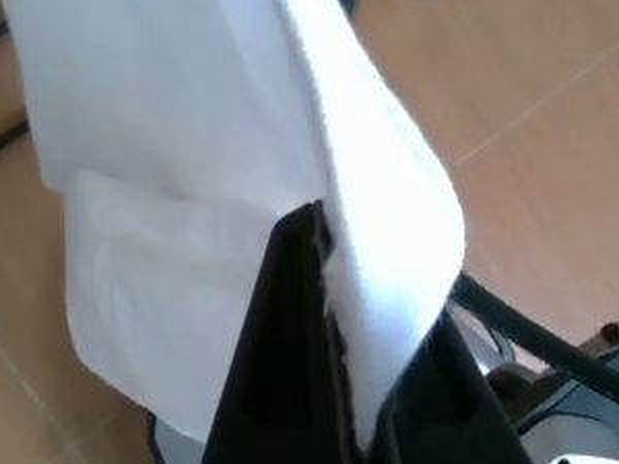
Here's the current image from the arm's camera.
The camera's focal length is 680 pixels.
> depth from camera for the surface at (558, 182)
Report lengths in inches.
53.9
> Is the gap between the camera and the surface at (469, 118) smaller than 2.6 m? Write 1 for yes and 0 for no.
1
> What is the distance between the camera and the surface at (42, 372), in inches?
44.9
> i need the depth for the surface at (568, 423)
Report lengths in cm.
34.1
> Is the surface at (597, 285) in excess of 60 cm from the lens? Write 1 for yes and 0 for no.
1
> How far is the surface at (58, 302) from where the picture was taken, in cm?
115.9
